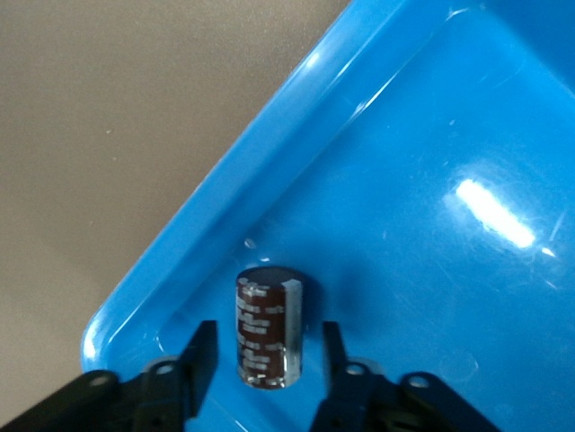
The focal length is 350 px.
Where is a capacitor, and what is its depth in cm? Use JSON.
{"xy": [268, 292], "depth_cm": 13.7}
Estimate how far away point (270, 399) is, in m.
0.179
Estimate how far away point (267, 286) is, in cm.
13.8
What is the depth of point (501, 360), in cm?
15.2
